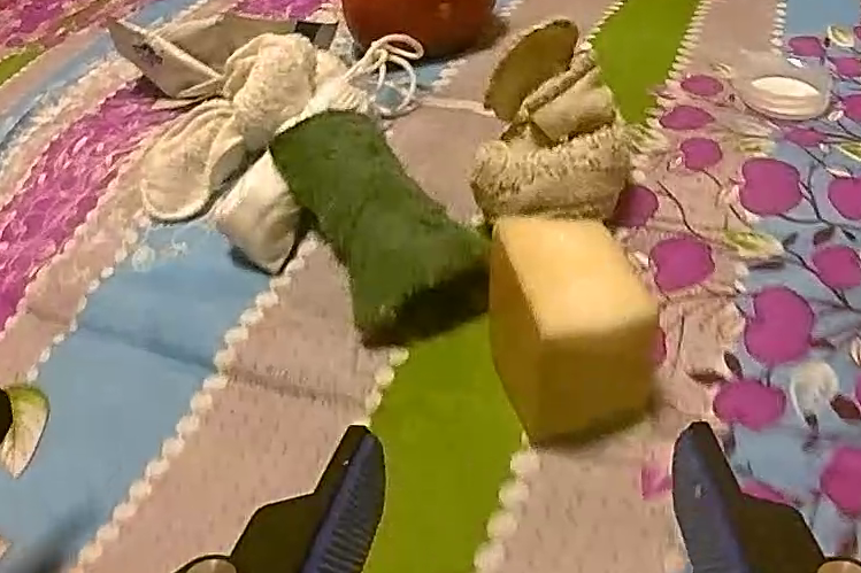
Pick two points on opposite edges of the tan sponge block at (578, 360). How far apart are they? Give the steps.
Real span ≈ 5.9 cm
Edge pixels: (561, 219), (588, 441)
Apparent span = √((588 − 561)² + (441 − 219)²) = 224 px
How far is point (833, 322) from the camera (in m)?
0.196
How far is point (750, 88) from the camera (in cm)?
29.0
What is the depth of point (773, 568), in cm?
8.0
